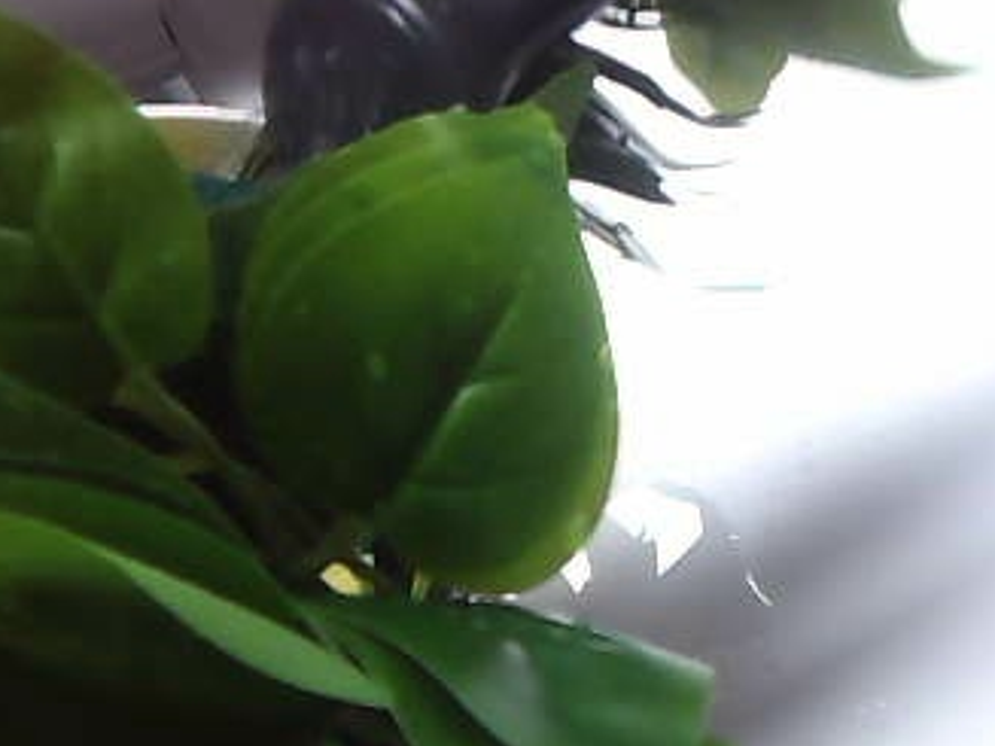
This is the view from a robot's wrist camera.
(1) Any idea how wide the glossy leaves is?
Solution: 1.6 inches
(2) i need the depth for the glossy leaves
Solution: 5.9 inches
